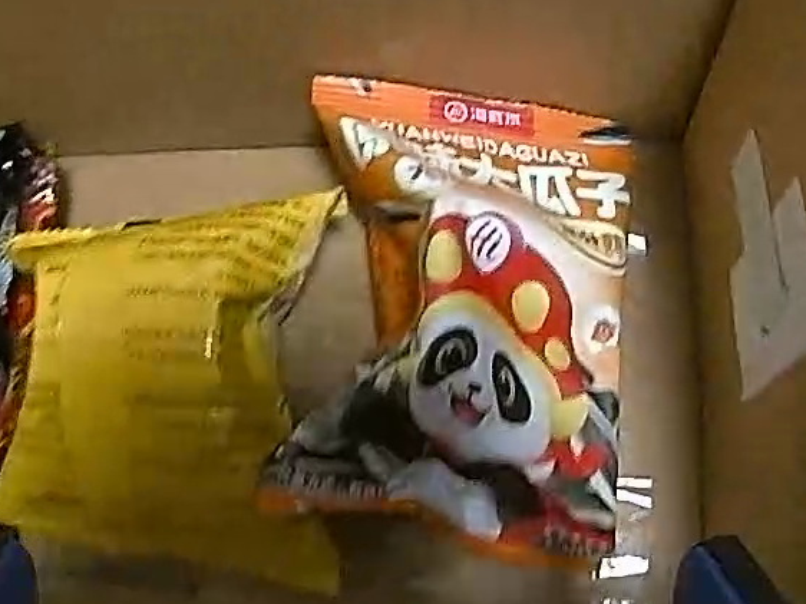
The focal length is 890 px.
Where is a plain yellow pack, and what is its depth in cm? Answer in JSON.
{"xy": [159, 390], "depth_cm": 16.9}
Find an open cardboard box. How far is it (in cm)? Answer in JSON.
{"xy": [805, 218], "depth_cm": 13.4}
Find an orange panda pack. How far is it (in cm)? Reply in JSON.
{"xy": [489, 319], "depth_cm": 17.2}
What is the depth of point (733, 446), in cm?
16.9
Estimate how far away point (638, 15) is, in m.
0.172
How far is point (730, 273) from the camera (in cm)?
17.4
